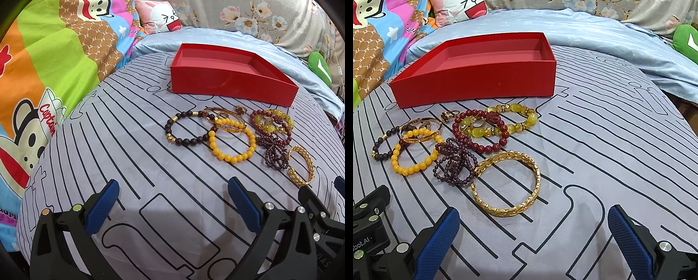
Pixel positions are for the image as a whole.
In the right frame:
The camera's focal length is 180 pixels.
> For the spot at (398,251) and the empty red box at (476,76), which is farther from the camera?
empty red box at (476,76)
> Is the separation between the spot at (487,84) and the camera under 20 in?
yes
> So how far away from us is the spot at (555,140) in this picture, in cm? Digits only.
18.1
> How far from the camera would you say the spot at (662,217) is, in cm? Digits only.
11.2
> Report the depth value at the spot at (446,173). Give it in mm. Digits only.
152
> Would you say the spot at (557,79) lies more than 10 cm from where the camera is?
yes
